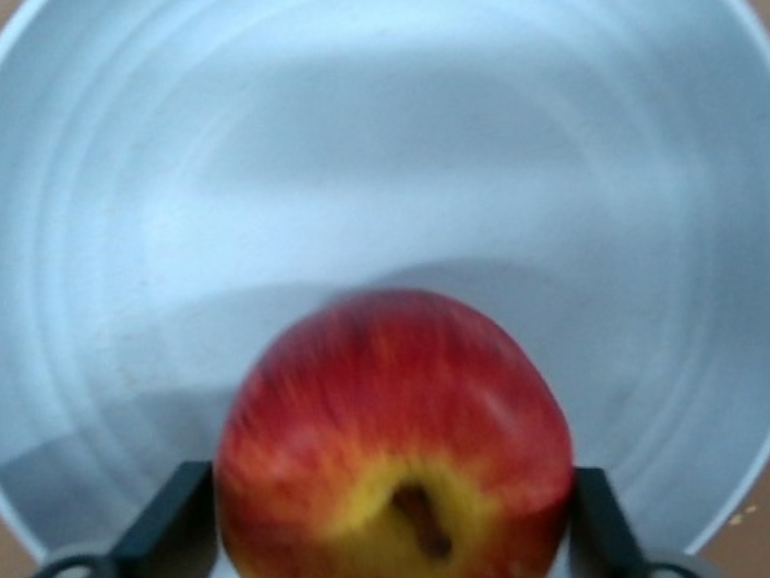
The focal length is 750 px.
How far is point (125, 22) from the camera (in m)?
0.156
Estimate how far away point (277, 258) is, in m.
0.182
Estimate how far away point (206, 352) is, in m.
0.185
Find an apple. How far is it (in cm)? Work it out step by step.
Pixel: (392, 481)
Edge pixels: (237, 569), (552, 397)
Apparent size = sqrt((552 - 237)**2 + (569 - 397)**2) = 359 px
True size ~ 6.4 cm
Depth = focal length * true size / apparent size = 750 * 6.4 / 359 = 13.4 cm
